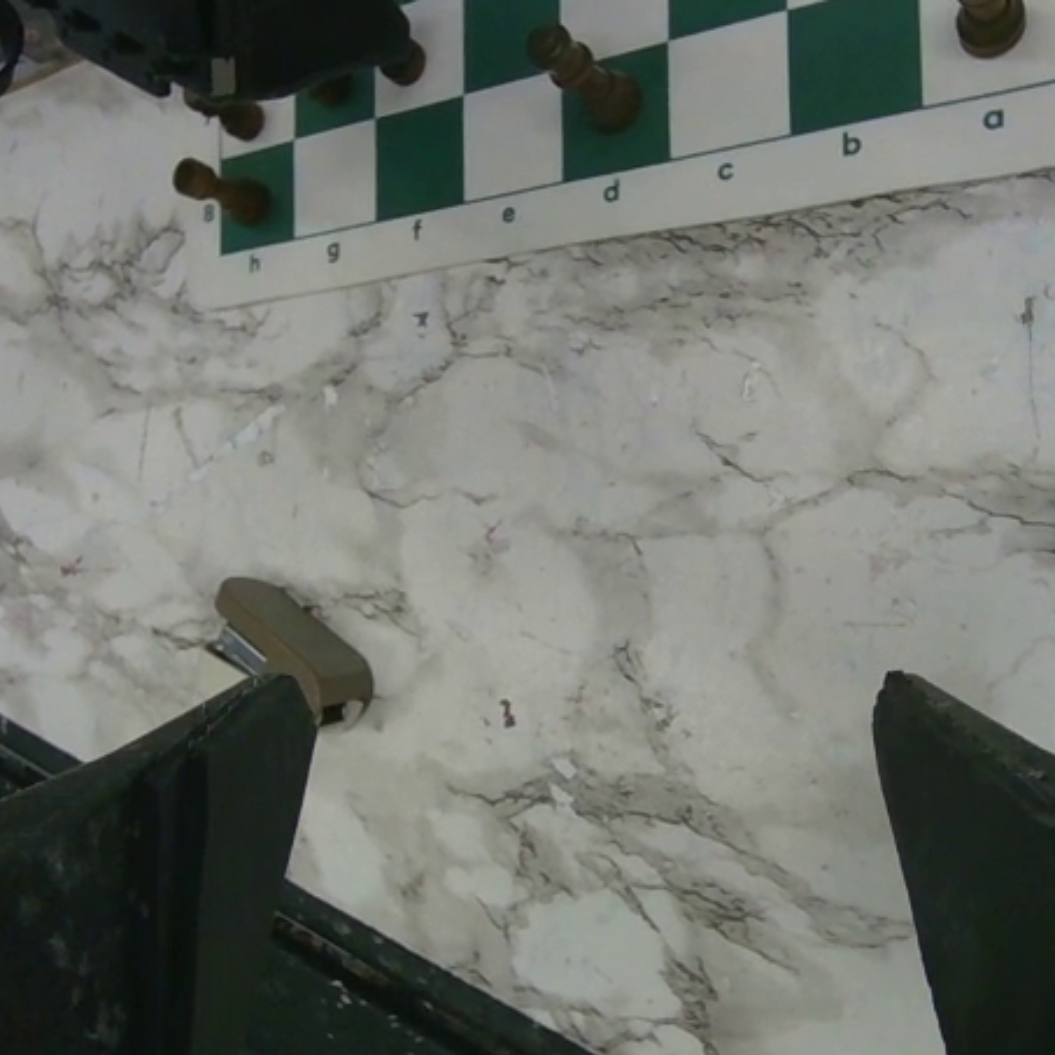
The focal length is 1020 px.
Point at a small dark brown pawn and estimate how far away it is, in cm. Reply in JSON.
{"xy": [243, 196], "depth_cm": 36.7}
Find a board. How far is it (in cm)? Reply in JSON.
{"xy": [825, 103], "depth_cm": 28.5}
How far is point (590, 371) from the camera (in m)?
0.32
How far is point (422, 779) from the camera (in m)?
0.35
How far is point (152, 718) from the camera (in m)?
0.40
